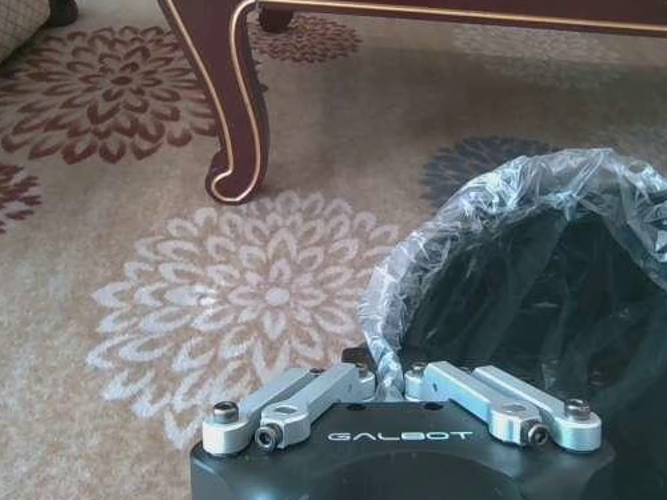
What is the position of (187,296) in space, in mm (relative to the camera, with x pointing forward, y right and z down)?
(689, -188, 60)

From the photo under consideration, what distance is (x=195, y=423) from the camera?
56.2cm

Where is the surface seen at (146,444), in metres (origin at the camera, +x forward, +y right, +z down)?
(0.545, -0.190, 0.198)

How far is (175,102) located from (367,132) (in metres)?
0.385

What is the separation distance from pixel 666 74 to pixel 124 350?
1.408 meters

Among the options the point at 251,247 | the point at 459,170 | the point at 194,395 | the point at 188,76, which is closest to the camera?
the point at 194,395

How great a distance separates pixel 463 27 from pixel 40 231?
3.916 ft

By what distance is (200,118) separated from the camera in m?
1.005

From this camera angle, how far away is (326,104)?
3.513 ft

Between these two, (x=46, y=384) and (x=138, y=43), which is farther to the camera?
(x=138, y=43)

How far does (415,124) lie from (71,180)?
0.625 meters

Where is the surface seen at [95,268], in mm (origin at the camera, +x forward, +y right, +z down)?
(716, -318, 25)

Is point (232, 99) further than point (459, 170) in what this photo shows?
No

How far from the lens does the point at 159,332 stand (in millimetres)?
646

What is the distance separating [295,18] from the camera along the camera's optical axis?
1402 mm

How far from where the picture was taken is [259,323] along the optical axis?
0.665 meters

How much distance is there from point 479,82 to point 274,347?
854 millimetres

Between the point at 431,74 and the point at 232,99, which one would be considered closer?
the point at 232,99

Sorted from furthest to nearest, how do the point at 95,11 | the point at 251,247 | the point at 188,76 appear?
the point at 95,11 > the point at 188,76 > the point at 251,247

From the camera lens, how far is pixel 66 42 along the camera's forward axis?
1.204m

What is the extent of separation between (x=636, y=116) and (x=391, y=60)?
56.8cm

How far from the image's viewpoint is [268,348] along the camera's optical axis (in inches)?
25.08

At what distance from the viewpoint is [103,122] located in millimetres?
977
